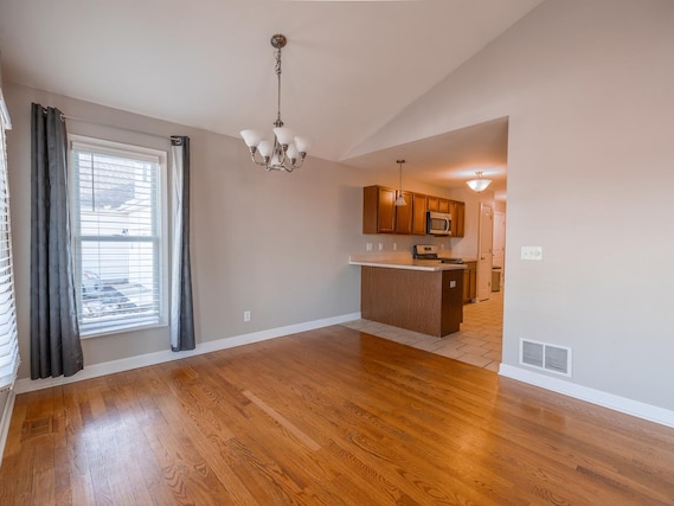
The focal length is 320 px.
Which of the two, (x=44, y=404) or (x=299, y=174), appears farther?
(x=299, y=174)

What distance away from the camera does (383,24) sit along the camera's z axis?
2715mm

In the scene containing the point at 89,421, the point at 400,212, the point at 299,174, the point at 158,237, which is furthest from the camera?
the point at 400,212

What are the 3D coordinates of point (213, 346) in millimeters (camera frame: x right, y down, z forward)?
(-1412, 1078, 3745)

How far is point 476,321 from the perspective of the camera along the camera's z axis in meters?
5.19

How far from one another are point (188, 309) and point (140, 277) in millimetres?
566

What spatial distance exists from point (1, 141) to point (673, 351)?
481 centimetres

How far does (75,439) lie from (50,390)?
0.98 metres

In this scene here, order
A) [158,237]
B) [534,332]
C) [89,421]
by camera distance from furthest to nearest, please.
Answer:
[158,237]
[534,332]
[89,421]

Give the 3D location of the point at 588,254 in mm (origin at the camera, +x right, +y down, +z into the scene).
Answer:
(2069, 9, 2556)

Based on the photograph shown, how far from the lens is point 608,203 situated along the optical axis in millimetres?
2449

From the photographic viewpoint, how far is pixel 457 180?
6166mm

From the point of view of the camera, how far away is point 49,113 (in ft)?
8.85

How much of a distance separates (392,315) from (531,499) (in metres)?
3.28

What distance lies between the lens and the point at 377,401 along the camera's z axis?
256 cm

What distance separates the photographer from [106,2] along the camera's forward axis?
220 cm

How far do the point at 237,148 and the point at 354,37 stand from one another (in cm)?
181

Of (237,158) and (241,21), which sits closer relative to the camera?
(241,21)

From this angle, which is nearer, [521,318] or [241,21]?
[241,21]

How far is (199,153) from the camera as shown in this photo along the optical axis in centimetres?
357

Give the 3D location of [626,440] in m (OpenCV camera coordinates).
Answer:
(1.90, 1.23, 2.03)

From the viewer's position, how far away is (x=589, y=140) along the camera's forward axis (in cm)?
252

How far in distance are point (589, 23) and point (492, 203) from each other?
226 inches
